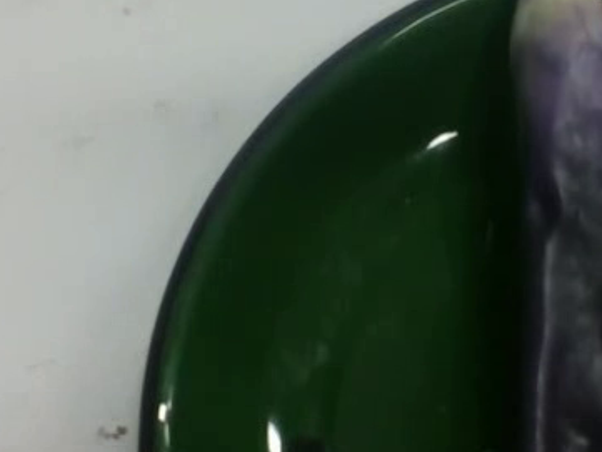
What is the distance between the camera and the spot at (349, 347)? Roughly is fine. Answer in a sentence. I'd say 245 millimeters.
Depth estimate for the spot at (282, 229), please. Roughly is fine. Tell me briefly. Roughly 245 millimeters.
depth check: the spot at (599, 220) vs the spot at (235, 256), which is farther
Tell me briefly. Looks like the spot at (235, 256).
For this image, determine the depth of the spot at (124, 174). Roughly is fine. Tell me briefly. About 289 millimeters.
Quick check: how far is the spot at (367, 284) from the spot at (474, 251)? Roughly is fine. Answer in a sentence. The distance is about 28 millimeters.
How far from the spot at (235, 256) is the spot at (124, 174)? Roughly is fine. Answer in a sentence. I get 64 millimeters.
